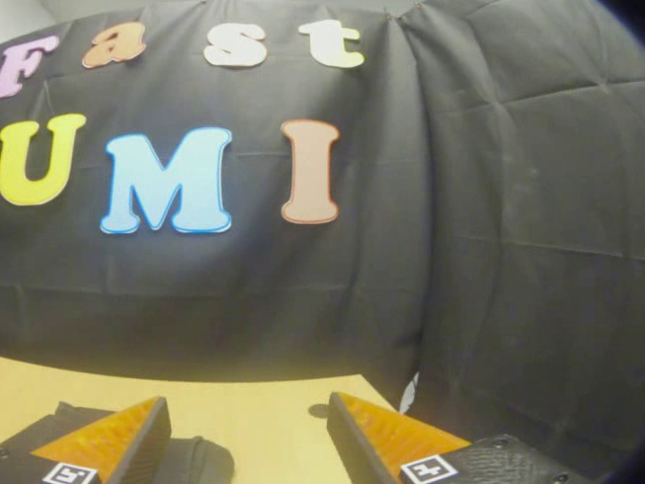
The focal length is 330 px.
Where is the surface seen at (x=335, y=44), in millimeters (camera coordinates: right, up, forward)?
(98, 768, 939)

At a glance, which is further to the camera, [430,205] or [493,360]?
[430,205]

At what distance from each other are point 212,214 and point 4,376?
744 millimetres

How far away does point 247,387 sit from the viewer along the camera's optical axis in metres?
0.652

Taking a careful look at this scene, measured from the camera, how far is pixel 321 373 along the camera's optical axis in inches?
33.70

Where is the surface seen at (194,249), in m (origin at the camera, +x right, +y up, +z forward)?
(-0.320, -0.016, 0.775)

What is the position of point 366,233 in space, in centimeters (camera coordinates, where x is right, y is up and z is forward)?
(12.6, 2.9, 91.2)

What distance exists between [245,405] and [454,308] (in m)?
0.605

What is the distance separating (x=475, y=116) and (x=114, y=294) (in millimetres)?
1151

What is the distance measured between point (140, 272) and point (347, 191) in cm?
61.2

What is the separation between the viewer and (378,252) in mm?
912

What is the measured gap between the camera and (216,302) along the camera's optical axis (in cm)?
79.2

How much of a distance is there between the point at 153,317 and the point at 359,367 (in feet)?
1.970

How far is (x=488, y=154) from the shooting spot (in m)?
0.772

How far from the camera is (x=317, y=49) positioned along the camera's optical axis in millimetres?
922

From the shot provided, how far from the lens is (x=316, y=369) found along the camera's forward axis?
85.3 centimetres

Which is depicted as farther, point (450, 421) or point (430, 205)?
point (430, 205)

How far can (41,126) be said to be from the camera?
69.5 centimetres

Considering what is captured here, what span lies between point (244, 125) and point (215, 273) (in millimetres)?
464

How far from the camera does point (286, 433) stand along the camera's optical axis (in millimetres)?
471
